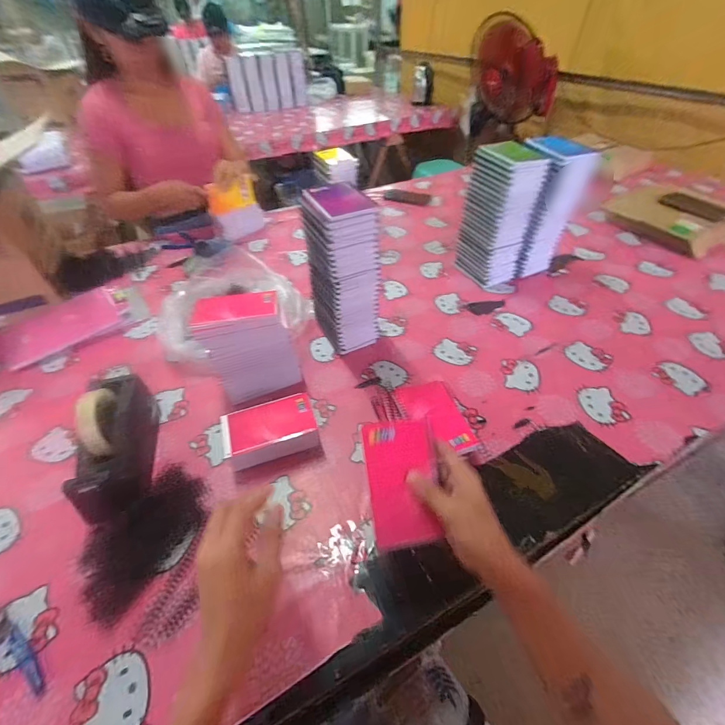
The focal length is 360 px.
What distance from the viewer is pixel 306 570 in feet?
1.54

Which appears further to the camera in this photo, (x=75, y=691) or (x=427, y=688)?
(x=427, y=688)

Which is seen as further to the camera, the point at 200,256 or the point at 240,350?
the point at 200,256

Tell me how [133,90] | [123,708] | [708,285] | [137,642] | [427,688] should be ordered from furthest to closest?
[133,90]
[708,285]
[427,688]
[137,642]
[123,708]

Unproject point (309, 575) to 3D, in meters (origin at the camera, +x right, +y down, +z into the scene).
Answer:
(-0.068, 0.274, 0.467)

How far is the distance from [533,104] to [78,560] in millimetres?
2538

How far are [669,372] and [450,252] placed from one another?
1.942 feet

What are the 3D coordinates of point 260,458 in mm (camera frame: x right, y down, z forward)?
(-161, 151, 572)

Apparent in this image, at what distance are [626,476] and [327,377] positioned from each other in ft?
1.71

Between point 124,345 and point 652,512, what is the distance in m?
1.82

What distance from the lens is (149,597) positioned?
454 millimetres

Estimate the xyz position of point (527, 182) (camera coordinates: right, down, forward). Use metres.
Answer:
(0.346, -0.376, 0.759)

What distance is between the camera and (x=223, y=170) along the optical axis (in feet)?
3.48

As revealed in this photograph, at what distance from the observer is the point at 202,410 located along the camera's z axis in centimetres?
66.8

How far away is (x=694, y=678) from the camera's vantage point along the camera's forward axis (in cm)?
111.6

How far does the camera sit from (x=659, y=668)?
1.17 m

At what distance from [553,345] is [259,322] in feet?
1.92

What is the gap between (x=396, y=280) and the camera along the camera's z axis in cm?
96.2

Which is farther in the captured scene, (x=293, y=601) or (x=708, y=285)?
(x=708, y=285)

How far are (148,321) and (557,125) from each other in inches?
82.59

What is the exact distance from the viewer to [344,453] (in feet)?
1.95

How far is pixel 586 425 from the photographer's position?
0.62 m

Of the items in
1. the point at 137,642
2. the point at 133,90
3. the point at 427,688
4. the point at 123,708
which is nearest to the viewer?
the point at 123,708
